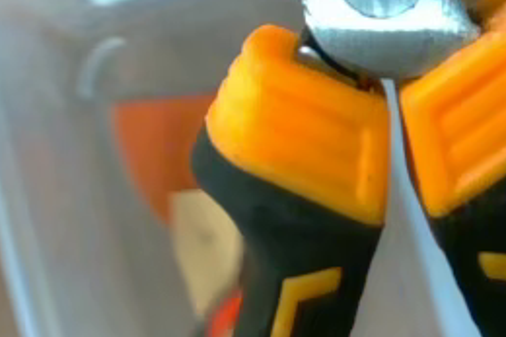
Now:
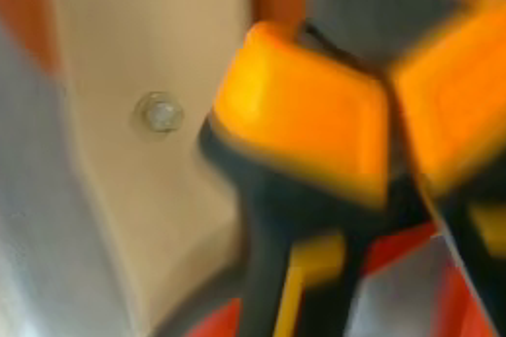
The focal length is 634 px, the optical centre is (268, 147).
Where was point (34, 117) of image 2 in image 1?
[134, 257]
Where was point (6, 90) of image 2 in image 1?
[123, 246]
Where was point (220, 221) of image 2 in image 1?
[212, 280]
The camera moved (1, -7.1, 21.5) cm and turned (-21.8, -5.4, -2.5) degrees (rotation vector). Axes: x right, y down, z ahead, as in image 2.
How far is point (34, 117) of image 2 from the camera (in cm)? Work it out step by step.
Match in image 1: (134, 257)
Lens distortion: small
With the camera's turn undone = (134, 257) rotated by (21.8, 5.4, 2.5) degrees = (196, 8)
Parallax in x = 196 - 34 = 162 px
Pixels from centre = 196 - 268 = -72 px
Depth = (focal length * move right - pixels from centre * move ahead) / parallax = (634 * 1 - (-72) * 21.5) / 162 = (634 - (-1548)) / 162 = 2182 / 162 = 13.5 cm
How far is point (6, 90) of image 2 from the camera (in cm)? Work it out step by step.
Match in image 1: (123, 246)
Lens distortion: small
With the camera's turn undone = (123, 246) rotated by (21.8, 5.4, 2.5) degrees = (185, -3)
Parallax in x = 185 - 6 = 179 px
Pixels from centre = 185 - 268 = -83 px
Depth = (focal length * move right - pixels from centre * move ahead) / parallax = (634 * 1 - (-83) * 21.5) / 179 = (634 - (-1784.5)) / 179 = 2418.5 / 179 = 13.5 cm
